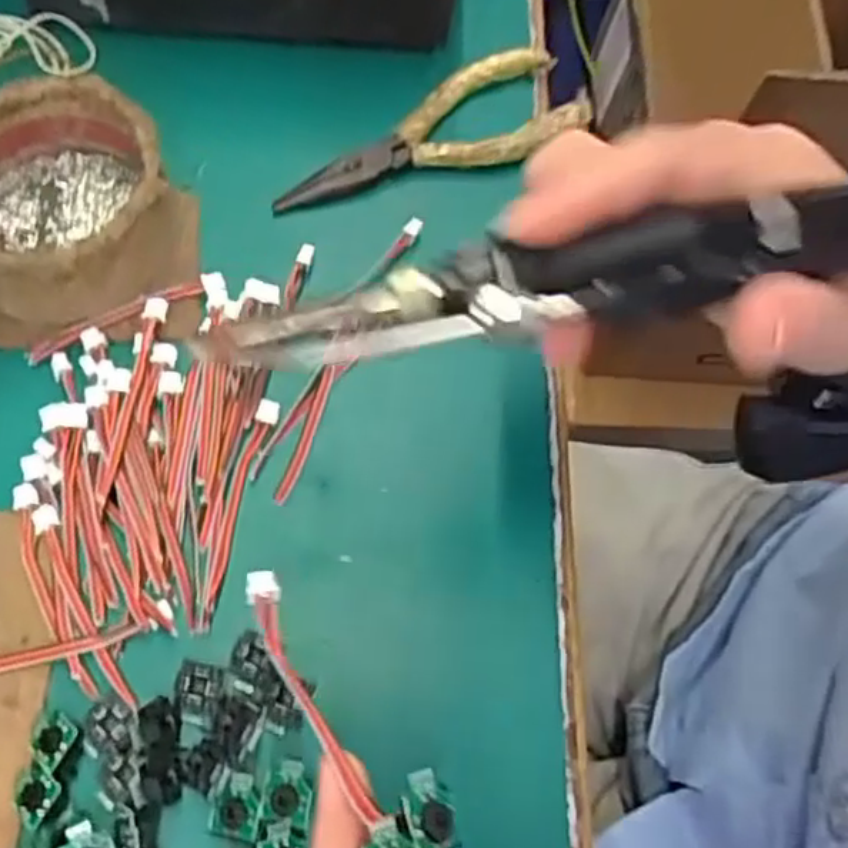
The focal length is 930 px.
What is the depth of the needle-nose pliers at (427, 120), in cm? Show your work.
Opposite edges: (279, 215), (551, 57)
Physical span across the view: about 12.6 cm
Span in pixels = sqrt((551 - 279)^2 + (215 - 57)^2) = 315 px
Depth = focal length * physical span / span in pixels = 930 * 12.6 / 315 = 37.2 cm
